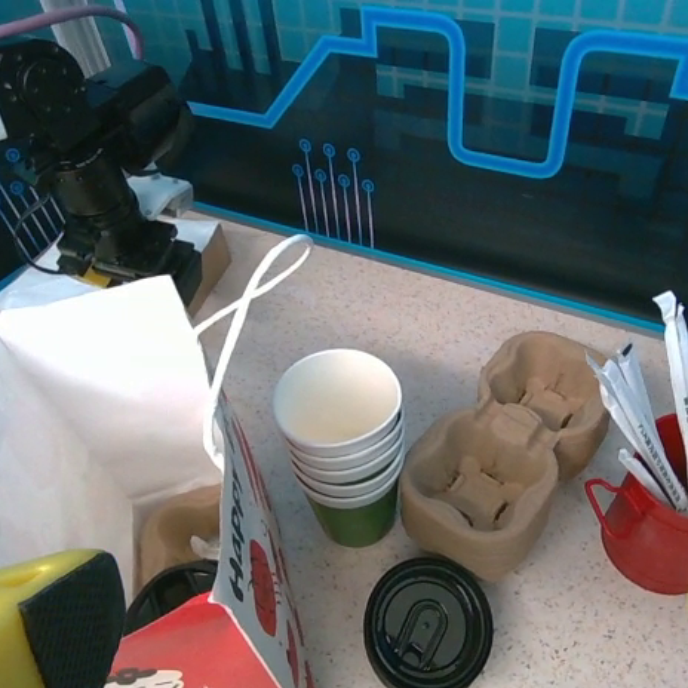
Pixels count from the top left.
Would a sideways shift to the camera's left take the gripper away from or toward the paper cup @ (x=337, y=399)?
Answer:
Toward.
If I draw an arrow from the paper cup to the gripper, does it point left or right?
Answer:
Right.
